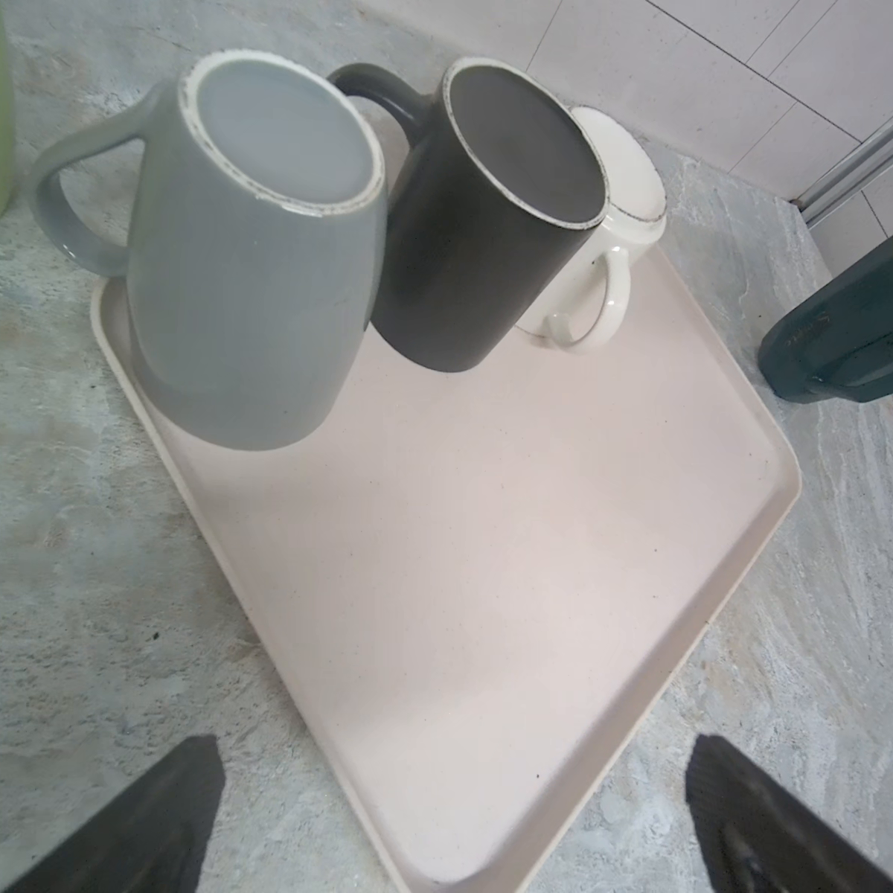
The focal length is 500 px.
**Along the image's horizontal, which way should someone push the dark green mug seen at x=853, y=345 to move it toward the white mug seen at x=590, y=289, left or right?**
left

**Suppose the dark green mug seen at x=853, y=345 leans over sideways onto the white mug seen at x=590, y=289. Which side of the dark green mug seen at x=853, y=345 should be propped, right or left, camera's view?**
left

